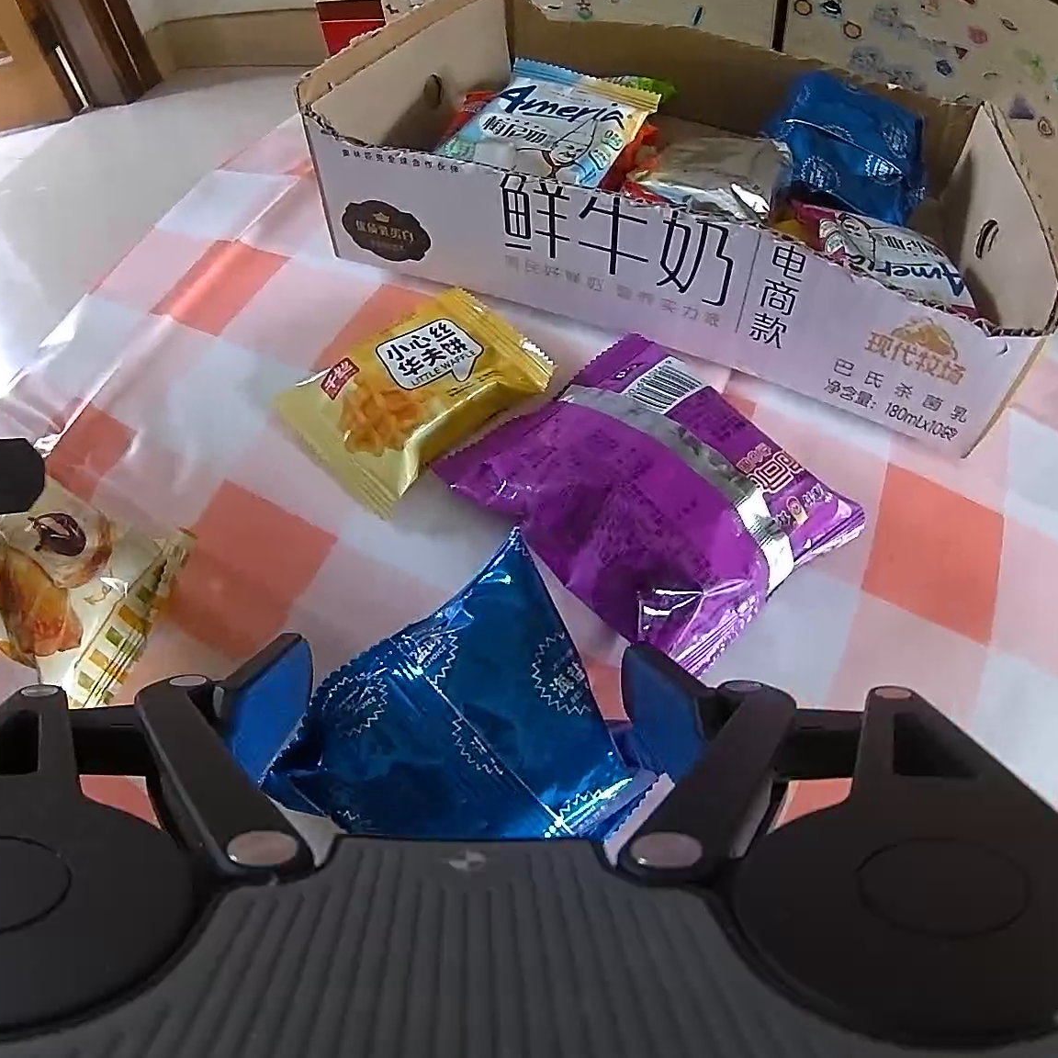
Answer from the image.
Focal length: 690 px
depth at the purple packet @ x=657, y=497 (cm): 18.3
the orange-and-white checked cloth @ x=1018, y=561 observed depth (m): 0.189
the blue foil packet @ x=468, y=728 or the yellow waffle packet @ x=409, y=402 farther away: yellow waffle packet
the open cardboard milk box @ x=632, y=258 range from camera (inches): 8.6
